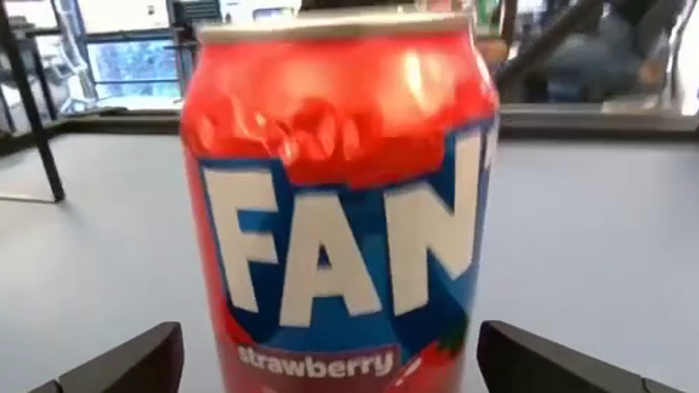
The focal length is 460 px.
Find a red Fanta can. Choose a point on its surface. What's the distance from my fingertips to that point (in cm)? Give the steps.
Where the fingertips would meet: pixel (329, 343), depth ≈ 11.0 cm
Red Fanta can: pixel (342, 122), depth ≈ 7.9 cm
Forward = object depth − fingertip depth = 7.9 − 11.0 = -3.1 cm
Right of the fingertips ≈ -0.1 cm
Down from the fingertips ≈ -4.3 cm
Straight-line distance = √(forward² + right² + down²) = √((-3.1)² + (-0.1)² + (-4.3)²) = 5.3 cm
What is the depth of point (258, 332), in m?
0.10
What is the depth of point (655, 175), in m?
0.36
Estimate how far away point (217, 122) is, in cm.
8.5
